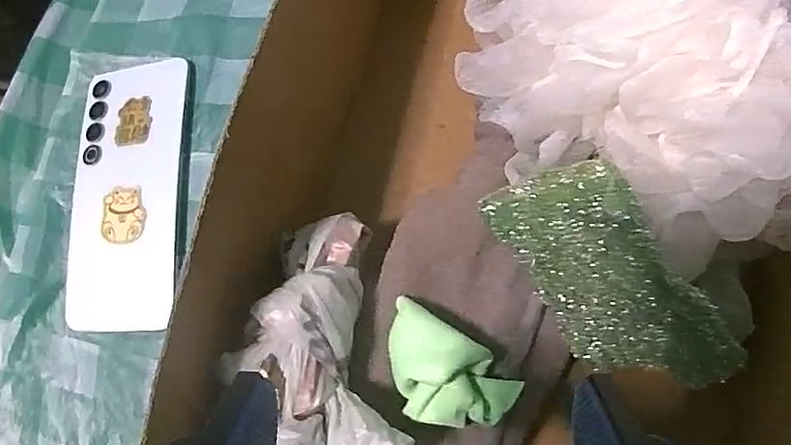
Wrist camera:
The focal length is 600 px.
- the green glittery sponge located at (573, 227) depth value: 192mm
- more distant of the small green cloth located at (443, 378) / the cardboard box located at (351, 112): The cardboard box
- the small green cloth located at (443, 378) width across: 53mm
